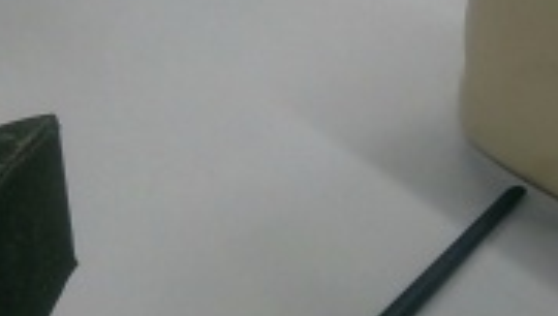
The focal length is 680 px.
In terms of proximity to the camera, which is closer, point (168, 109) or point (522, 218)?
point (522, 218)

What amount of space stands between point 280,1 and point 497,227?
15.9cm

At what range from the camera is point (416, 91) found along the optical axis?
0.878 feet

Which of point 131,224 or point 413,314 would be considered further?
point 131,224

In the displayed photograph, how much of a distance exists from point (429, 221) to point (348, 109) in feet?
0.20

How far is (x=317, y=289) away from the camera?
0.680ft

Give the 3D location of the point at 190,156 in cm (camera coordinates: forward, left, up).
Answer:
(25.4, 3.3, 0.0)

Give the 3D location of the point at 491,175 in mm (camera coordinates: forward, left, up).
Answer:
(233, -73, -6)

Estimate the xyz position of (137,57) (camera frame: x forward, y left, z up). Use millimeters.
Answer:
(301, 63, 45)

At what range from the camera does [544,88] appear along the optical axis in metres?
0.20

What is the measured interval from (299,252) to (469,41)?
8.5 cm

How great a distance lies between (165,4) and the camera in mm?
330

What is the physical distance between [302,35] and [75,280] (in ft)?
0.48

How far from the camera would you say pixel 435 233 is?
218mm

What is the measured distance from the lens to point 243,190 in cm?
23.9

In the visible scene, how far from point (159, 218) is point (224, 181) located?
27mm

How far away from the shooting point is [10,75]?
0.988 feet

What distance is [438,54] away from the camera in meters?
0.28

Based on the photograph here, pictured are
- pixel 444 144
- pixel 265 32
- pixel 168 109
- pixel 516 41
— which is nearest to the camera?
pixel 516 41

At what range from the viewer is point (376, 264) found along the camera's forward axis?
0.21 meters

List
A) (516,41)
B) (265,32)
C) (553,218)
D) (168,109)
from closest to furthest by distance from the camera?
(516,41), (553,218), (168,109), (265,32)

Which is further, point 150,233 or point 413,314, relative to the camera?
point 150,233

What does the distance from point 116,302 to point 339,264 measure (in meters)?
0.07
